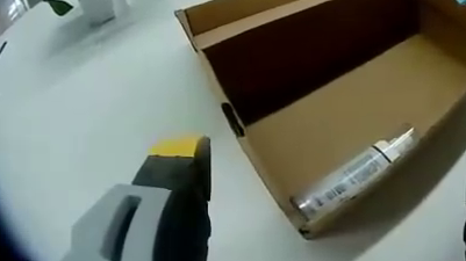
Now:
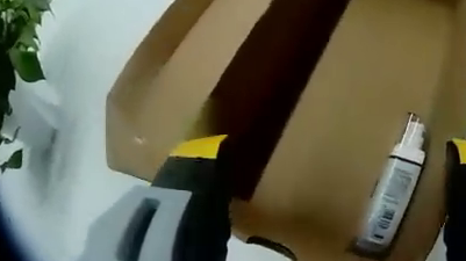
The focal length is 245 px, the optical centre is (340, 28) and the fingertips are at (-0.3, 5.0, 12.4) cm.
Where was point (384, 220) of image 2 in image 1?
[333, 192]
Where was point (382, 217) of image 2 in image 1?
[334, 189]
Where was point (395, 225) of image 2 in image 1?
[340, 203]
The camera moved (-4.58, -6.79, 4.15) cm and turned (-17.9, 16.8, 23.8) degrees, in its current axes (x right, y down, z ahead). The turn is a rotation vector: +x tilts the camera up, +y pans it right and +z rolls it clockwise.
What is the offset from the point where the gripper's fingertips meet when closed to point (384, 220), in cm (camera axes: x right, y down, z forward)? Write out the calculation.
In image 1: (333, 192)
Lens distortion: too large to triangulate
Depth by eye ≈ 13.4 cm
Right of the camera ≈ 3.1 cm
Down from the camera ≈ 13.8 cm
From the fingertips = (right, down, depth) - fingertips = (3.1, 13.8, 13.4) - (-0.3, 5.0, 12.4) = (3.4, 8.8, 1.0) cm
Between the fingers? no
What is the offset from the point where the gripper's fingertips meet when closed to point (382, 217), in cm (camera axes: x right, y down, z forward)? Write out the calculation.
In image 1: (334, 189)
Lens distortion: too large to triangulate
Depth by eye ≈ 13.6 cm
Right of the camera ≈ 3.1 cm
Down from the camera ≈ 13.6 cm
From the fingertips = (right, down, depth) - fingertips = (3.1, 13.6, 13.6) - (-0.3, 5.0, 12.4) = (3.4, 8.6, 1.2) cm
Between the fingers? no
